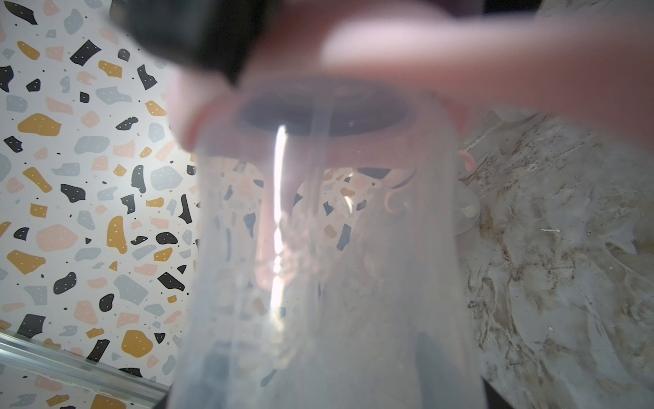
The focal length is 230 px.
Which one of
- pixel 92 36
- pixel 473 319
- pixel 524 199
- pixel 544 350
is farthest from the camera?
pixel 92 36

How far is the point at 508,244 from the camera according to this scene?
1.010 ft

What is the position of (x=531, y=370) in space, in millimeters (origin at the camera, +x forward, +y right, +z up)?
(227, 209, -147)

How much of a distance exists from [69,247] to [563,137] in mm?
890

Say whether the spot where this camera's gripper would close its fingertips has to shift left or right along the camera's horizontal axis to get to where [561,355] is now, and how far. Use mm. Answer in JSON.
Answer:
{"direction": "right", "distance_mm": 228}

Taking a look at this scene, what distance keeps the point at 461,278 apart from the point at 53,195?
754 millimetres

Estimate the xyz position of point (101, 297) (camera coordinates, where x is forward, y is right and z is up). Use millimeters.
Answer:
(487, -476, -169)

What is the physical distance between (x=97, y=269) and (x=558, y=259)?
78.0 cm

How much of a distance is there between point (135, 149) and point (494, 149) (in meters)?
0.720

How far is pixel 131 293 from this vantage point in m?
0.506

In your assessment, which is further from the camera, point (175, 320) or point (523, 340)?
point (175, 320)

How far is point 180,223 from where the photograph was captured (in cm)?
52.6

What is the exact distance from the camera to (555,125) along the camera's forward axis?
34.6 centimetres

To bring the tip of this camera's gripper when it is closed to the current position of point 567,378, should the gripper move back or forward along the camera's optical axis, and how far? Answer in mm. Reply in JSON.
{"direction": "forward", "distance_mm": 111}

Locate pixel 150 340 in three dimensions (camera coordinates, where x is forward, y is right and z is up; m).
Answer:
(0.526, -0.400, -0.276)

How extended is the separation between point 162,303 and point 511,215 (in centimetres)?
69.9

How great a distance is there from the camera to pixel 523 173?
0.345 m

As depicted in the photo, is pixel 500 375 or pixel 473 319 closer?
pixel 500 375

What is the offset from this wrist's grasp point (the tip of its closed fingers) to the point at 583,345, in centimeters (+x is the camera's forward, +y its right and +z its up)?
(11.4, 24.1, -6.4)

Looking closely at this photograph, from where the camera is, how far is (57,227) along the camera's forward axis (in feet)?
1.493

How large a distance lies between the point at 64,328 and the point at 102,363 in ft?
0.338

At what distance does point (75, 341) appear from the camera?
18.85 inches

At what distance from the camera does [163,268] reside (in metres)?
0.523

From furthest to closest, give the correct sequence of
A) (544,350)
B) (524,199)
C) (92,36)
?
1. (92,36)
2. (524,199)
3. (544,350)

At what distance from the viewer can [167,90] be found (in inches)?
19.83

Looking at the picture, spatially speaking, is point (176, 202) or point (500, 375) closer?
point (500, 375)

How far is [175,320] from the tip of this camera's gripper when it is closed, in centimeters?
59.8
